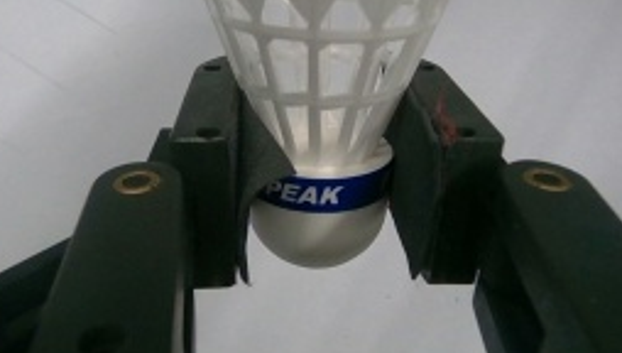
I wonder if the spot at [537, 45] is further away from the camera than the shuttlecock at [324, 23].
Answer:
Yes
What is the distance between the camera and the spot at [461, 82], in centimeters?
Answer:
22.9 cm
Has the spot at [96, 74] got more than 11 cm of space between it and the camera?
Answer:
Yes
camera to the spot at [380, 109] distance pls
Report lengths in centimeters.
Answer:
8.9 cm
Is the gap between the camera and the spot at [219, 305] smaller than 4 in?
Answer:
No
